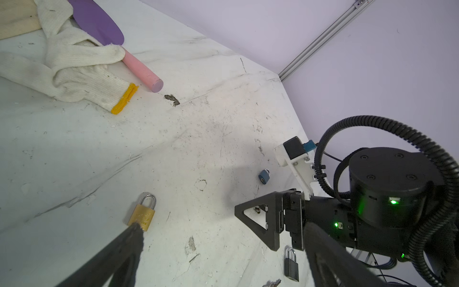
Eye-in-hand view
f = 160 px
Does the brass padlock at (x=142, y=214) come after or before the image centre in a left-to-right scan?
Answer: before
When packing items in order from the camera's right side to its left side, would the gripper be packed after the brass padlock?
Answer: no
